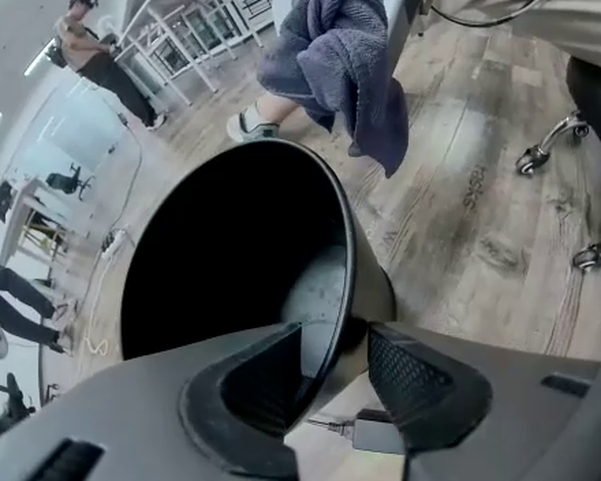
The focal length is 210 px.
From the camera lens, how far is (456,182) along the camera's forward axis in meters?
0.299

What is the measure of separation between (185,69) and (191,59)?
10.084 ft

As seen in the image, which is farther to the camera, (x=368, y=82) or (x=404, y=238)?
(x=404, y=238)

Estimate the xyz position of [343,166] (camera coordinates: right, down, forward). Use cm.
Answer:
(9.4, -16.8, 43.6)

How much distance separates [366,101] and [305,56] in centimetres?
3.9

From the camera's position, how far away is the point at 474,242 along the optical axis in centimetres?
25.3

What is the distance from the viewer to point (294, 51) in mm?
82

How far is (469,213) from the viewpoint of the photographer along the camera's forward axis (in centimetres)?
27.1

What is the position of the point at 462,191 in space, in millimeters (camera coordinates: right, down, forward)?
(283, -83, 288)

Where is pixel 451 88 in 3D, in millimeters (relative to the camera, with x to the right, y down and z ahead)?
(400, -417, 380)

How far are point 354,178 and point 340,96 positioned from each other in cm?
34.4

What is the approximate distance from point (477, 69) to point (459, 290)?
0.685 m

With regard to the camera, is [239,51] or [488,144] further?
[239,51]

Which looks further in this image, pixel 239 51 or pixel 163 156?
pixel 239 51

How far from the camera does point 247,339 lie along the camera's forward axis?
0.268 ft

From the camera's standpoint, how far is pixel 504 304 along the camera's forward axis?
0.665 feet

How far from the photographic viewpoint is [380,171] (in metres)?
0.386

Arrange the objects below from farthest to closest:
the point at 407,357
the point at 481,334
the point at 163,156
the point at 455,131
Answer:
the point at 163,156
the point at 455,131
the point at 481,334
the point at 407,357

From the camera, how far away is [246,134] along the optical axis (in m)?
0.499

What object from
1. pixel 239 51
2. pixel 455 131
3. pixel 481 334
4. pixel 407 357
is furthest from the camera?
pixel 239 51

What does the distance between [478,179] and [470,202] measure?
0.057m

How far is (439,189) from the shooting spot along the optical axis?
31.2cm

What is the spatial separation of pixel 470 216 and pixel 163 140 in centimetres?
180.3
